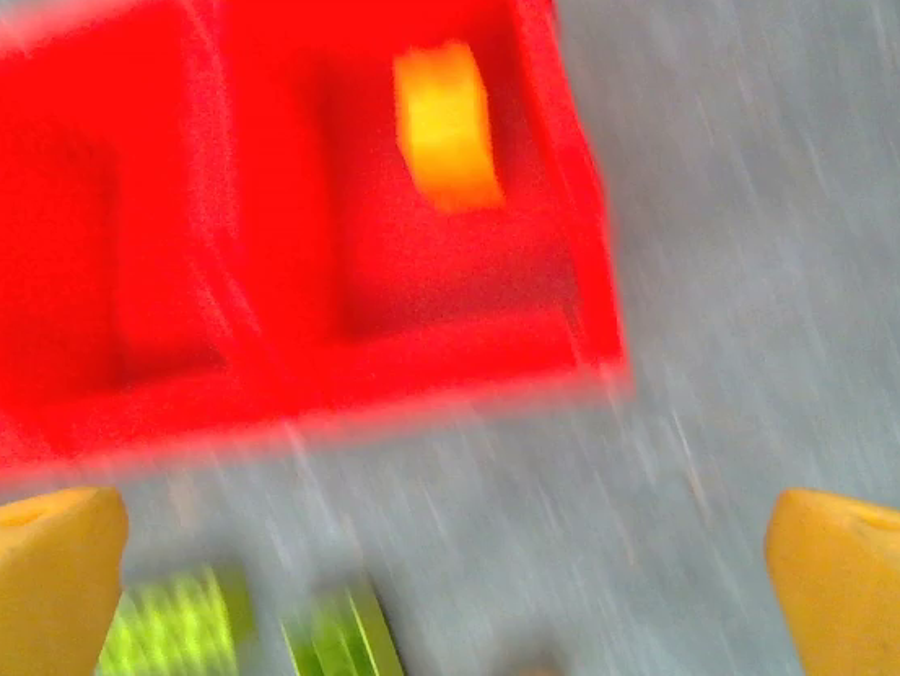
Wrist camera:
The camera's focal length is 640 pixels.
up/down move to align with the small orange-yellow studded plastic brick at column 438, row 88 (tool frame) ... Up 1.3 inches.
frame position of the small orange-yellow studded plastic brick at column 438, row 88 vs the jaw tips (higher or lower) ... Higher.
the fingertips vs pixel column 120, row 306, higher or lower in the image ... Lower.
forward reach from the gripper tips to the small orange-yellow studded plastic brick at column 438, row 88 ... 7.2 inches.
